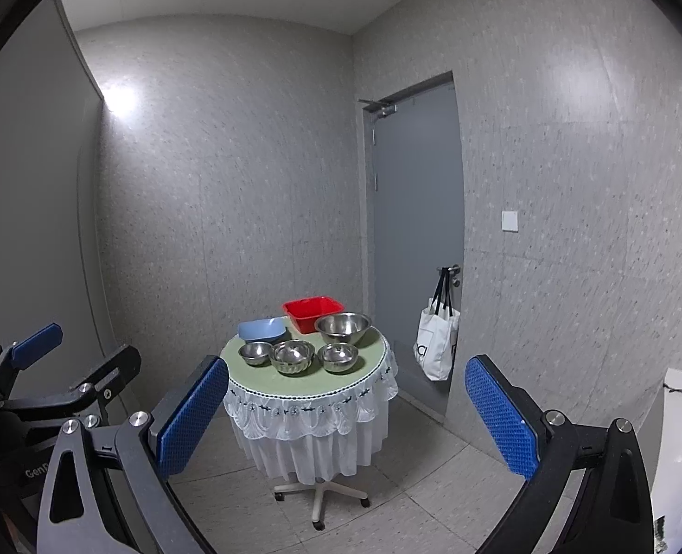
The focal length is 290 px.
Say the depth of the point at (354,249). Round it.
The depth is 209cm.
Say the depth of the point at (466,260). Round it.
The depth is 135cm.
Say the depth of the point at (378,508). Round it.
The depth is 102cm.
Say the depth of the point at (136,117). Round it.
The depth is 113cm.
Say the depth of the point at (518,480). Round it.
The depth is 101cm.
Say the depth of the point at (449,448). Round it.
The depth is 138cm.
